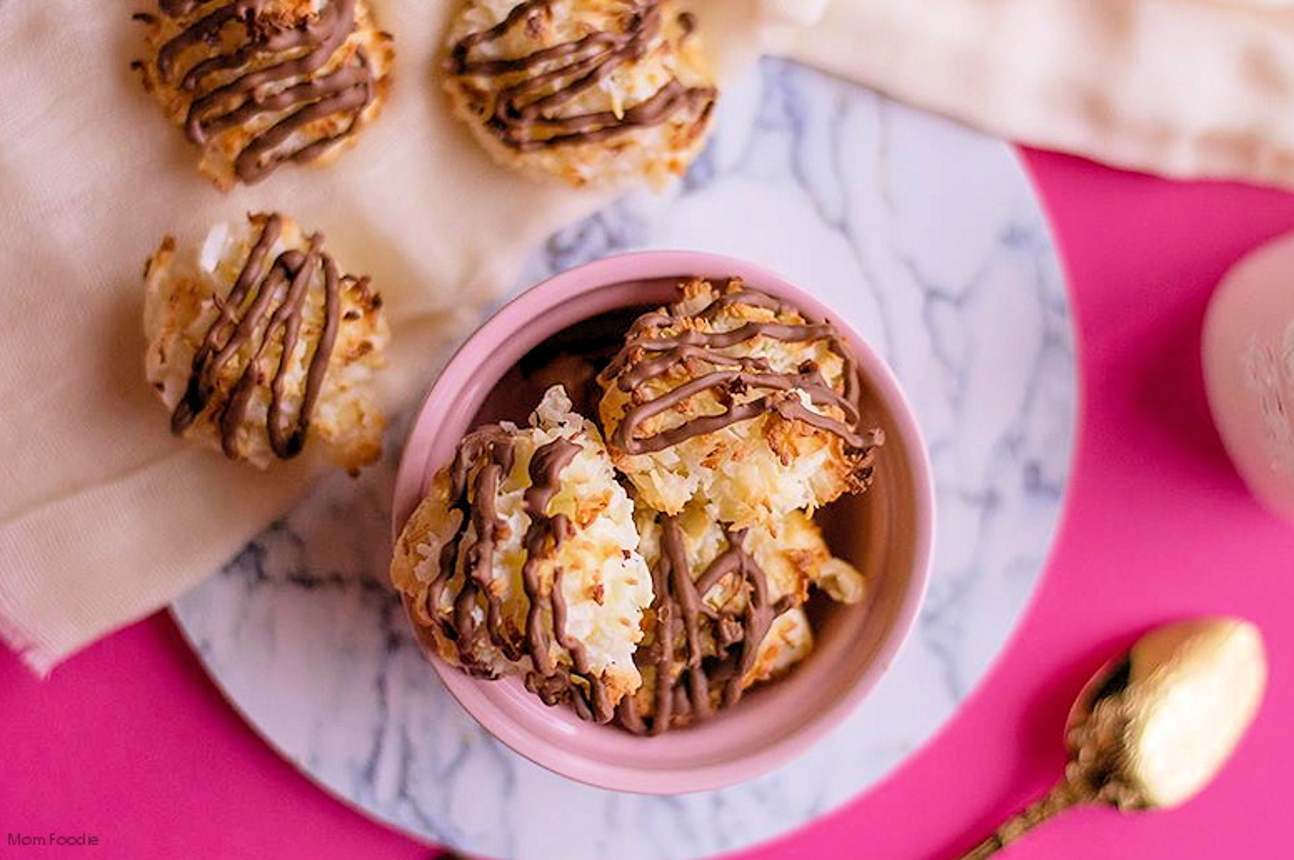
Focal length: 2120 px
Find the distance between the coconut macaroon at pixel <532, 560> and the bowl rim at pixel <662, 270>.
5.8 cm
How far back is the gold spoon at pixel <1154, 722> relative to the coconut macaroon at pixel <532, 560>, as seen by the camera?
8.5 cm
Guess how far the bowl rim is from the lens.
36.3 cm
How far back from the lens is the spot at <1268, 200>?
43.0 cm
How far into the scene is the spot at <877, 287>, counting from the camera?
40.9 cm
